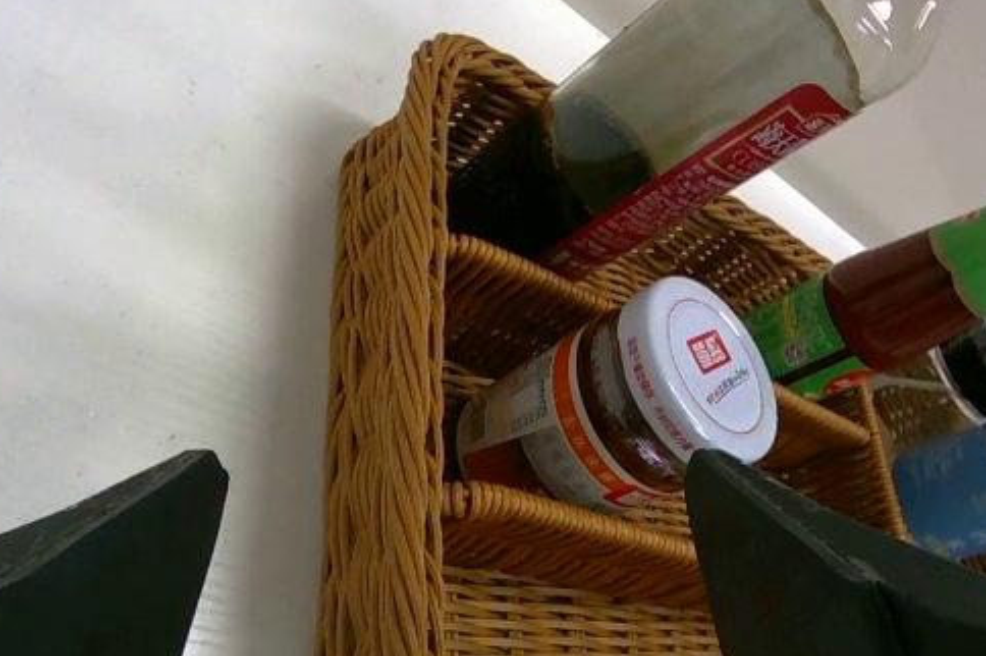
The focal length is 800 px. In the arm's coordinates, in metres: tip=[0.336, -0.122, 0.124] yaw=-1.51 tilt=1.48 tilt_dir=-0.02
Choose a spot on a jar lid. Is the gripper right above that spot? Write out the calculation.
Jar lid: at (691, 363)
Going straight down, the gripper lands at: (218, 604)
Offset right in the image ≈ 0.089 m
Offset up in the image ≈ 0.062 m
Image right, in the arm's axes = (cos(yaw), sin(yaw)) = (cos(-1.51), sin(-1.51)) = (0.061, -0.998)
Image up, in the arm's axes = (-sin(yaw), cos(yaw)) = (0.998, 0.061)
Move = offset right · image right + offset up · image up = 0.089 · (0.061, -0.998) + 0.062 · (0.998, 0.061) = (0.067, -0.085) m
Target = tip + move = (0.336, -0.122) + (0.067, -0.085) = (0.403, -0.207) m
Length of the move = √(0.067² + (-0.085)²) = 0.108 m
Lined up (within 0.02 m)? 0.108 ≥ 0.02, so no
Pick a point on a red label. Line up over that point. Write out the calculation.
Red label: at (801, 115)
Going straight down, the gripper lands at: (218, 604)
Offset right in the image ≈ 0.086 m
Offset up in the image ≈ 0.119 m
Image right, in the arm's axes = (cos(yaw), sin(yaw)) = (cos(-1.51), sin(-1.51)) = (0.061, -0.998)
Image up, in the arm's axes = (-sin(yaw), cos(yaw)) = (0.998, 0.061)
Move = offset right · image right + offset up · image up = 0.086 · (0.061, -0.998) + 0.119 · (0.998, 0.061) = (0.124, -0.079) m
Target = tip + move = (0.336, -0.122) + (0.124, -0.079) = (0.460, -0.201) m
Length of the move = √(0.124² + (-0.079)²) = 0.147 m
Lined up before moving (within 0.02 m)? 0.147 ≥ 0.02, so no
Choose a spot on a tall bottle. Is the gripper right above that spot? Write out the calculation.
Tall bottle: at (813, 13)
Going straight down, the gripper lands at: (218, 604)
Offset right in the image ≈ 0.071 m
Offset up in the image ≈ 0.132 m
Image right, in the arm's axes = (cos(yaw), sin(yaw)) = (cos(-1.51), sin(-1.51)) = (0.061, -0.998)
Image up, in the arm's axes = (-sin(yaw), cos(yaw)) = (0.998, 0.061)
Move = offset right · image right + offset up · image up = 0.071 · (0.061, -0.998) + 0.132 · (0.998, 0.061) = (0.136, -0.063) m
Target = tip + move = (0.336, -0.122) + (0.136, -0.063) = (0.472, -0.185) m
Length of the move = √(0.136² + (-0.063)²) = 0.150 m
Lined up (within 0.02 m)? 0.150 ≥ 0.02, so no
